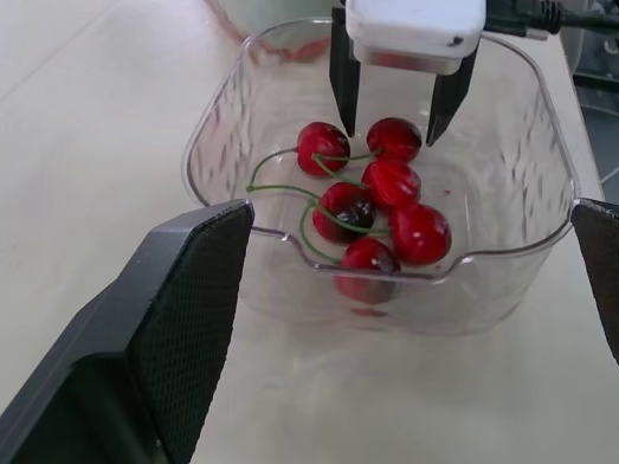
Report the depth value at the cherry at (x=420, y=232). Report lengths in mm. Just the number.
217

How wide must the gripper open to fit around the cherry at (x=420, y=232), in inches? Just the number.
1.1

